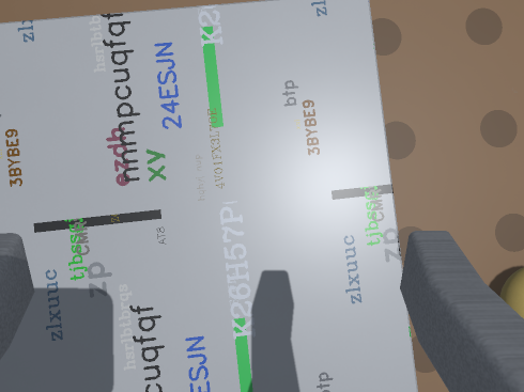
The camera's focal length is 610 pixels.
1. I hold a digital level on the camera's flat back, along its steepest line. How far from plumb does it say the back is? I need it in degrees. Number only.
85
